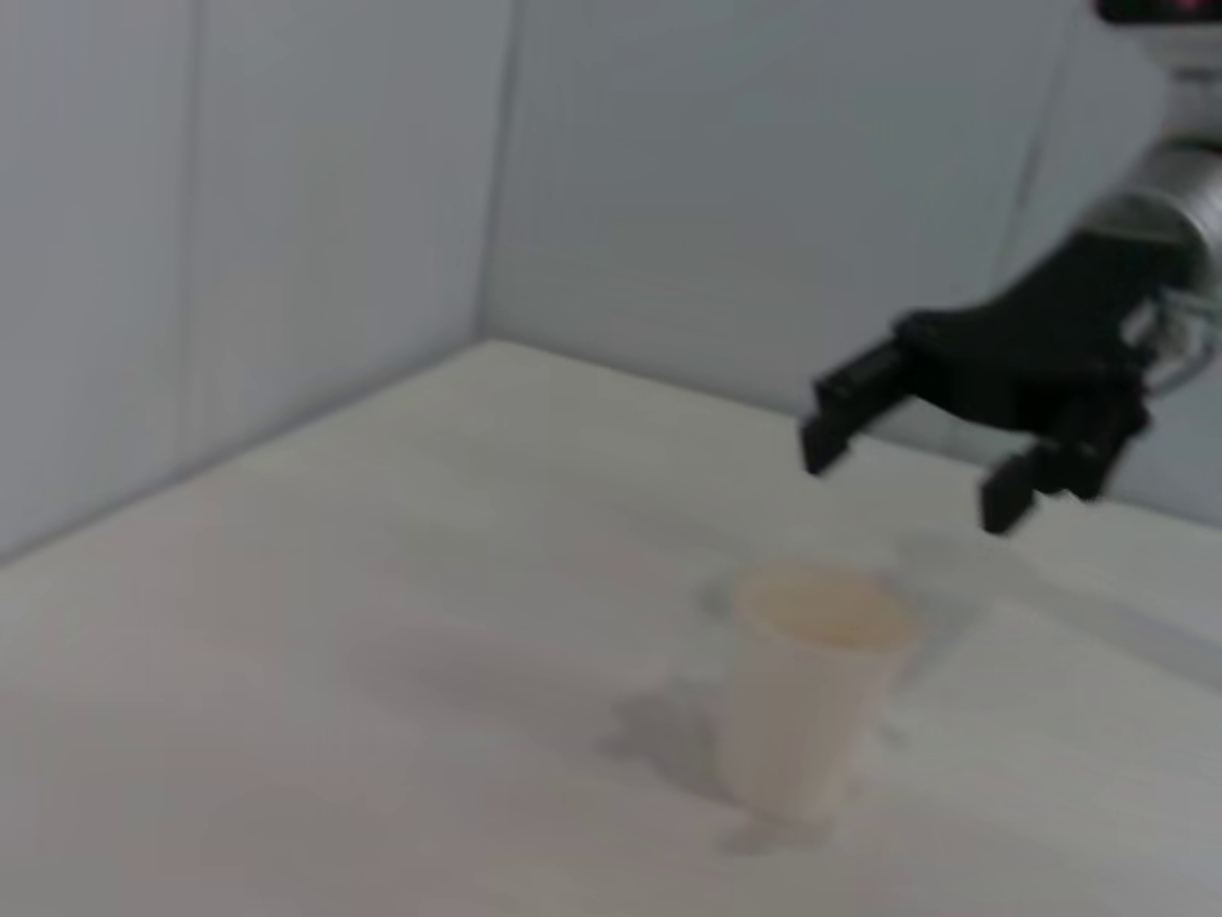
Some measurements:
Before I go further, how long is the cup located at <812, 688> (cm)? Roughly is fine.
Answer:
10
